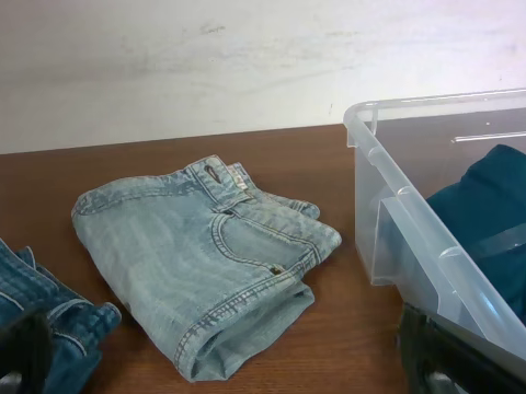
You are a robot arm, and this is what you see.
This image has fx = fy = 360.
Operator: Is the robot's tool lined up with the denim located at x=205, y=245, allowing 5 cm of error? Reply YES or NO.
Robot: NO
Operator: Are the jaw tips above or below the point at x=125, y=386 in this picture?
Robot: above
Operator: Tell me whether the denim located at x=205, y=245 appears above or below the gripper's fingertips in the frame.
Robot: above
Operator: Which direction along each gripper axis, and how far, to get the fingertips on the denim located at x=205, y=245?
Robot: left: 2.0 cm, down: 11.5 cm and forward: 21.0 cm
